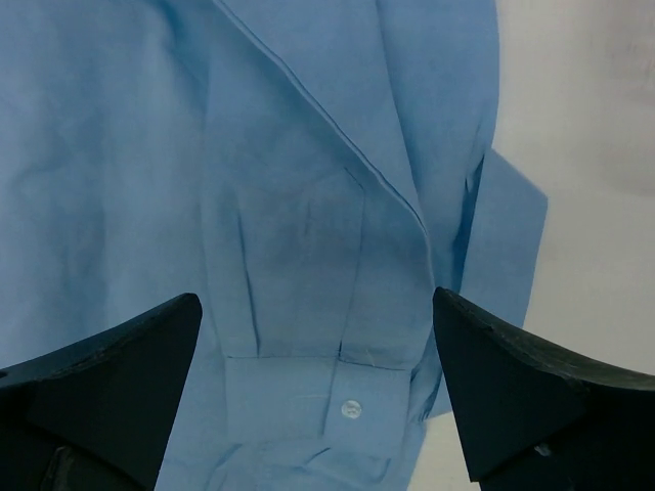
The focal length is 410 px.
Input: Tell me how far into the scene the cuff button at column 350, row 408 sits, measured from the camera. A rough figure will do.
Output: Approx. 24 cm.
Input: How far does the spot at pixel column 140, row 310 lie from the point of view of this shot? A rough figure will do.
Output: Approx. 23 cm.
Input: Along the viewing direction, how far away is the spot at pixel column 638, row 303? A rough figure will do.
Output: Approx. 24 cm.
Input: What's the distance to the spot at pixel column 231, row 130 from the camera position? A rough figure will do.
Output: Approx. 21 cm.
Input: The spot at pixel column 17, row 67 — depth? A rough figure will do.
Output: Approx. 20 cm.
